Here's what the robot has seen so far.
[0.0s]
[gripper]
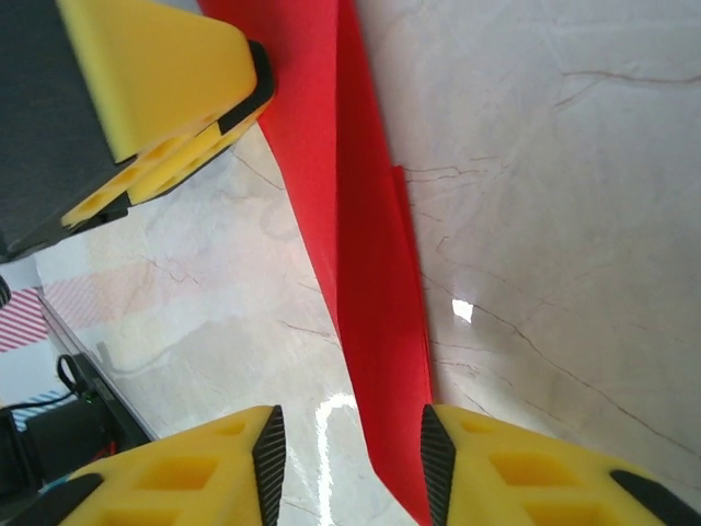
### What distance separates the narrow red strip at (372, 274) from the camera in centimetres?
11.0 centimetres

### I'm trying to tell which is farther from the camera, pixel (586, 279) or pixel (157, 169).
Pixel (157, 169)

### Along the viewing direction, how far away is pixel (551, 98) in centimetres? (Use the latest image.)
7.7 centimetres

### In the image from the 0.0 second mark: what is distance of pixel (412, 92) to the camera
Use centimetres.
9.7 centimetres

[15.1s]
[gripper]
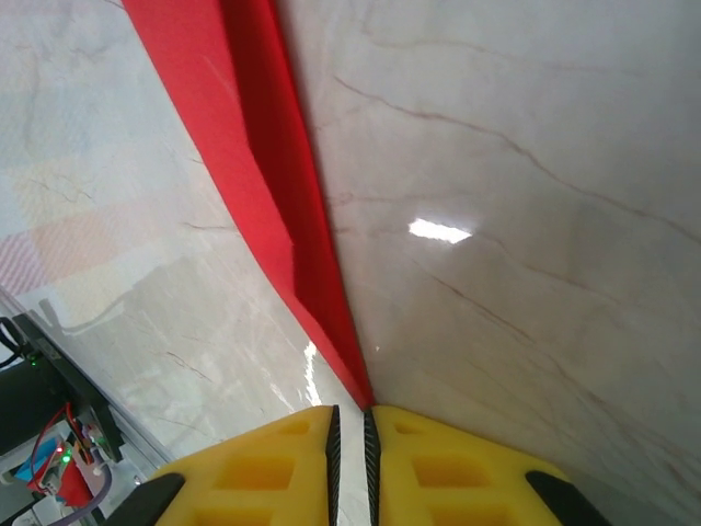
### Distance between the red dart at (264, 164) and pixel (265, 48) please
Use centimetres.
2.1 centimetres

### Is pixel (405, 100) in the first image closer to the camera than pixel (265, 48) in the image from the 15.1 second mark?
No

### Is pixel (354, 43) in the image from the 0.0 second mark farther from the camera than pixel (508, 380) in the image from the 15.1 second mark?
Yes

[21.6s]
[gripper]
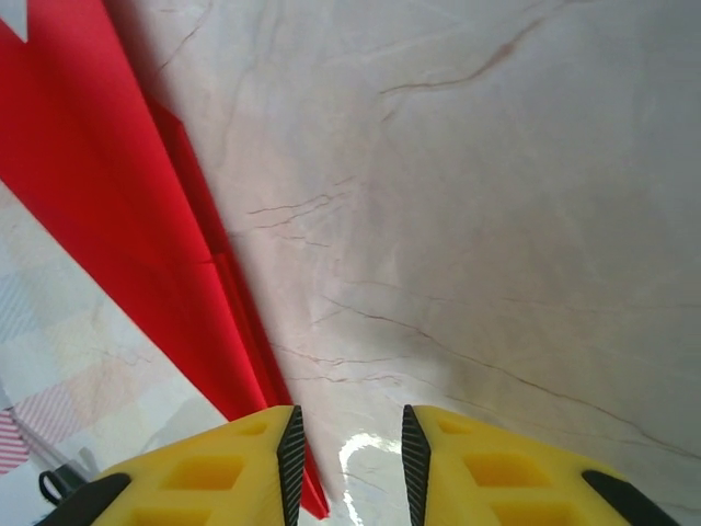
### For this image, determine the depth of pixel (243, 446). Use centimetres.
7.1 centimetres

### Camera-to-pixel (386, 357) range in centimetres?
10.6 centimetres

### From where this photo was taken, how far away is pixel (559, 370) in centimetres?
7.9 centimetres

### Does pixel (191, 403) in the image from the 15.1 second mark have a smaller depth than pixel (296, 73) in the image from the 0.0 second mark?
No

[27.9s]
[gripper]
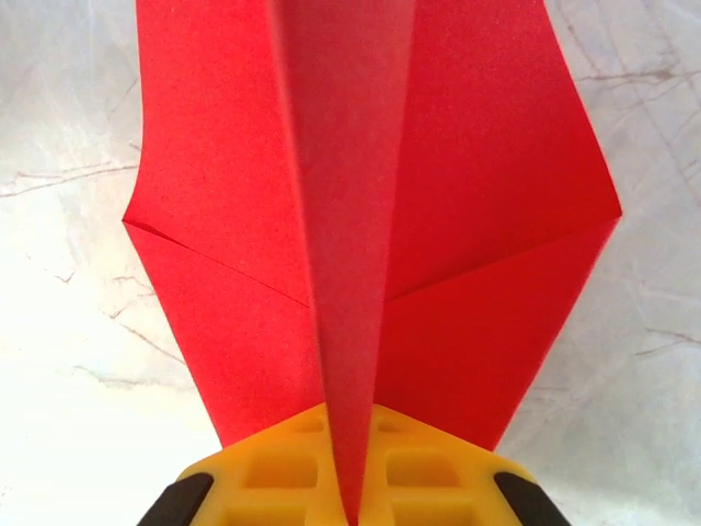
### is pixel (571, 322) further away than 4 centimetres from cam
Yes

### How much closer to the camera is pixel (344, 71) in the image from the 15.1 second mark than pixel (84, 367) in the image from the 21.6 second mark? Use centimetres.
21.5 centimetres

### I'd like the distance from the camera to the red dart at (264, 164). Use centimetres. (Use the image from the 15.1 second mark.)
8.2 centimetres

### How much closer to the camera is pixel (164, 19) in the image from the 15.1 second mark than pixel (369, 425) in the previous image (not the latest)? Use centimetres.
3.5 centimetres

